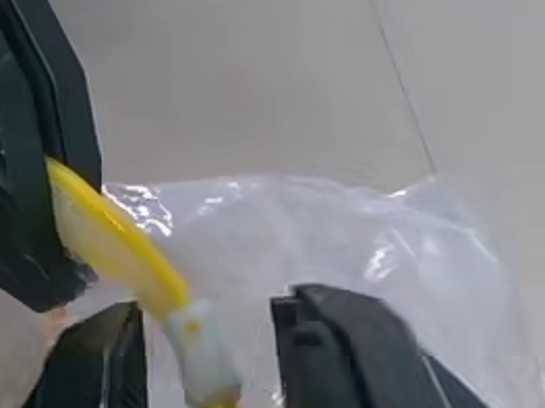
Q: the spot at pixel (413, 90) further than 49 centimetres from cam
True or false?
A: False
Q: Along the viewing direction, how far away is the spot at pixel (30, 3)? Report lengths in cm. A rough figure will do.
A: 11 centimetres from the camera.
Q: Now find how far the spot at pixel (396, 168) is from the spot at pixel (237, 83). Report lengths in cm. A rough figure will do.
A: Roughly 7 centimetres in a straight line.
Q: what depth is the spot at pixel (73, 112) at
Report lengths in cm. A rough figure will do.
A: Looks like 11 centimetres.
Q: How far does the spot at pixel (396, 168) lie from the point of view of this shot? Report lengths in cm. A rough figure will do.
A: It's about 29 centimetres away.
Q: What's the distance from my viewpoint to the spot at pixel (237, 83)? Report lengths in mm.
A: Around 255 millimetres.
